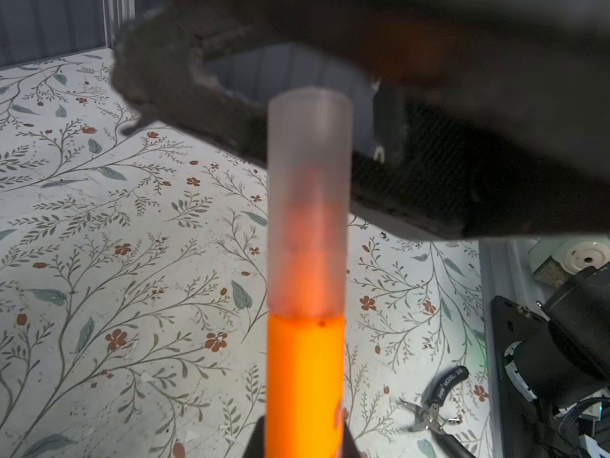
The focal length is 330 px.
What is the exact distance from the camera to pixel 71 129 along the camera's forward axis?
416 millimetres

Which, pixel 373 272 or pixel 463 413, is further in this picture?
pixel 373 272

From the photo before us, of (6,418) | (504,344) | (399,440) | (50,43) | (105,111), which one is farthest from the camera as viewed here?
(50,43)

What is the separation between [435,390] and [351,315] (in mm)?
97

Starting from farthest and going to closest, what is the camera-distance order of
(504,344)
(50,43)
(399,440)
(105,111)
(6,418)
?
(50,43) > (105,111) > (504,344) > (399,440) > (6,418)

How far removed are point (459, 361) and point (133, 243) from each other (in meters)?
0.344

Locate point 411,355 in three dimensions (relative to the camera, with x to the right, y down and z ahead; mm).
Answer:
(104, 117, 326)

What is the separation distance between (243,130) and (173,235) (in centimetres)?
30.5

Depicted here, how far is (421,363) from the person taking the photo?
0.323 m

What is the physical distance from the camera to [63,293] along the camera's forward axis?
26.7 cm

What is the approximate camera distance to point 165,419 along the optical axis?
0.226 meters

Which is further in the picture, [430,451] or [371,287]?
[371,287]

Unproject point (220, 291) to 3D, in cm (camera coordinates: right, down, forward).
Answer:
(-8.1, 5.6, 31.3)

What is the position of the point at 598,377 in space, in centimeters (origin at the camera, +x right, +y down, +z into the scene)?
(24.4, 11.6, 27.8)

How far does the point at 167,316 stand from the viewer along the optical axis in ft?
0.918

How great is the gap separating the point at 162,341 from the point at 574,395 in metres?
0.361

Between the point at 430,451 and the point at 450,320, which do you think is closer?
the point at 430,451

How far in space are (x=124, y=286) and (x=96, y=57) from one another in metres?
0.461

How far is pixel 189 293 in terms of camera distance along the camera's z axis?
303mm

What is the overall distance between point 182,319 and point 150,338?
2.9 cm

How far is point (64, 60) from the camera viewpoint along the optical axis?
532 millimetres

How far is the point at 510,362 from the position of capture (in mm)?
338

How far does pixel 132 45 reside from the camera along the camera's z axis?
0.065 metres
